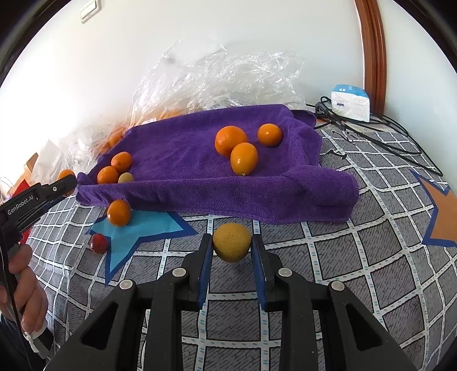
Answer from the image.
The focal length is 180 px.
Prompt: If a curtain were drawn across the photo starting from the left edge, would the checked cloth near (328, 257) be hidden before the centre is?
Response: no

Prompt: Of two statements, 'the checked cloth near (328, 257) is left of the centre' and 'the checked cloth near (328, 257) is right of the centre', which is true, the first or the second?
Response: the second

